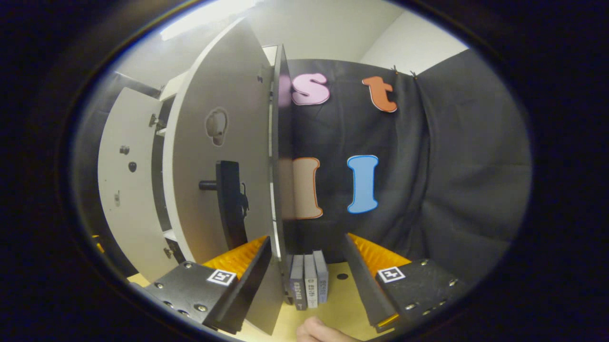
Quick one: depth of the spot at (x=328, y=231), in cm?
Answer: I'd say 69.5 cm.
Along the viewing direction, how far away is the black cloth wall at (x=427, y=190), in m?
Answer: I'd say 0.655 m.
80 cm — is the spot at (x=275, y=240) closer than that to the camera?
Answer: yes
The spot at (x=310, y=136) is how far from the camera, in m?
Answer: About 0.669 m.
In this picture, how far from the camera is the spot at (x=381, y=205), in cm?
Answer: Approximately 69.3 cm.
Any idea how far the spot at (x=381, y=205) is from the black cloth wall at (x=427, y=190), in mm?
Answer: Close to 317 mm.
